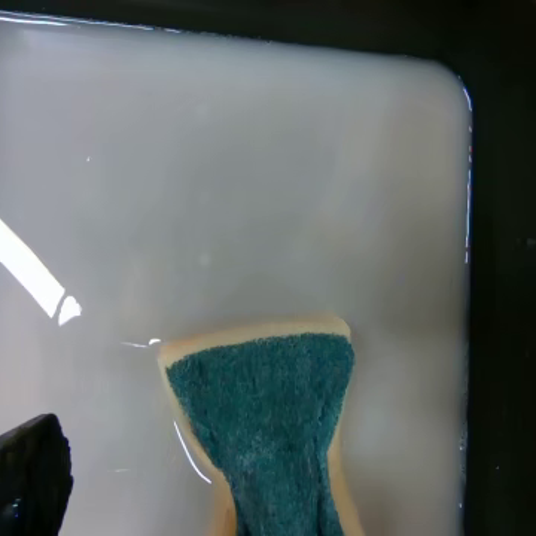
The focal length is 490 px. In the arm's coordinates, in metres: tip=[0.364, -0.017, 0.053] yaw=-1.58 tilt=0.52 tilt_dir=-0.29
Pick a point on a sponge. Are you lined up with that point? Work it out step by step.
Sponge: pixel (258, 377)
Spot straight below the gripper: (285, 397)
Error right in the picture ~ -0.008 m
Error up in the picture ~ 0.005 m
Picture right, in the arm's axes = (cos(yaw), sin(yaw)) = (cos(-1.58), sin(-1.58)) = (-0.009, -1.000)
Picture up, in the arm's axes = (-sin(yaw), cos(yaw)) = (1.000, -0.009)
Move = error right * picture right + error up * picture up = -0.008 * (-0.009, -1.000) + 0.005 * (1.000, -0.009) = (0.005, 0.008) m
New position = tip + move = (0.364, -0.017) + (0.005, 0.008) = (0.369, -0.009) m
Distance to move = sqrt(0.005**2 + 0.008**2) = 0.009 m
Lined up (within 0.02 m)? 0.009 < 0.02, so yes
